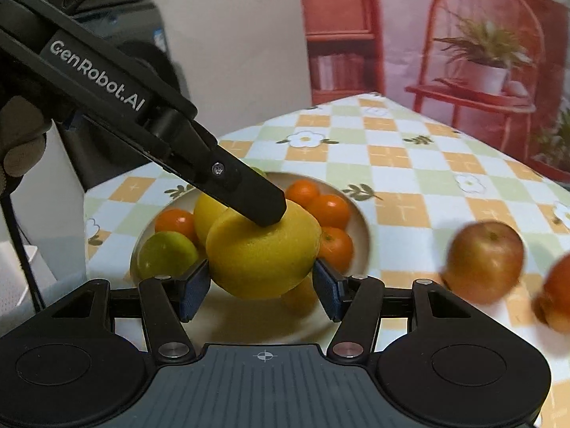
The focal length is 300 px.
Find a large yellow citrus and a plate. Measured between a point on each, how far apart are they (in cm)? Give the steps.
Large yellow citrus: pixel (254, 262), depth ≈ 12.2 cm
Plate: pixel (225, 318), depth ≈ 20.0 cm
Gap across the image ≈ 6.5 cm
Depth gap = 20.0 - 12.2 = 7.8 cm
Total distance = sqrt(gap across the image^2 + depth gap^2) = sqrt(6.5^2 + 7.8^2) = 10.2 cm
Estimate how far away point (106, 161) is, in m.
0.900
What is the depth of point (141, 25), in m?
0.956
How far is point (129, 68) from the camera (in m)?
0.071
